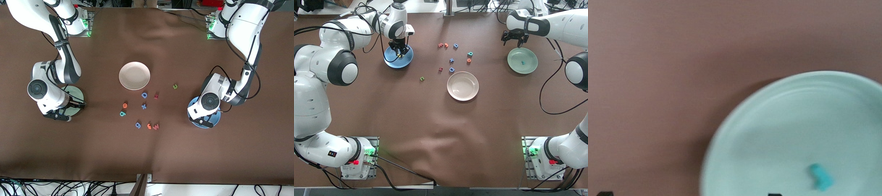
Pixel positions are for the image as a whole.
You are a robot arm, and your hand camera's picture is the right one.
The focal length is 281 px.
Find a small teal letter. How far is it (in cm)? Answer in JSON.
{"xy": [822, 177], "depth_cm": 26.3}
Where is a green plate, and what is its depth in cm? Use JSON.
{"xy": [782, 134], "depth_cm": 25.5}
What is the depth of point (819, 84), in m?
0.242
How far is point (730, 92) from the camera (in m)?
0.251
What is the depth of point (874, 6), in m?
0.240
